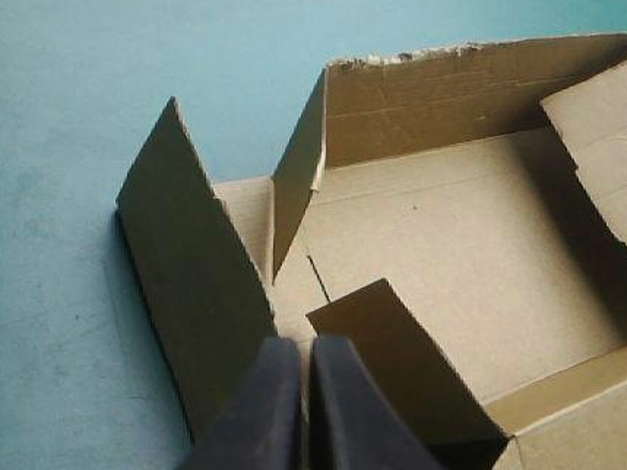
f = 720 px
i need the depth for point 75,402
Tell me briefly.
In camera coordinates, point 75,402 has a depth of 0.356 meters.

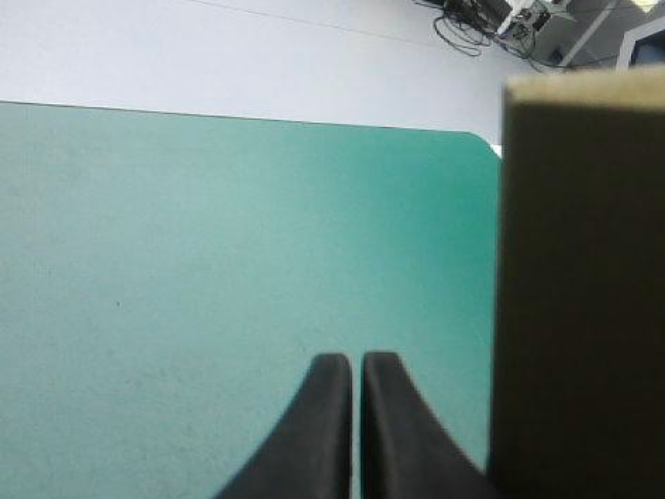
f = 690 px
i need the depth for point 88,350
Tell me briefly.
In camera coordinates, point 88,350 has a depth of 0.462 meters.

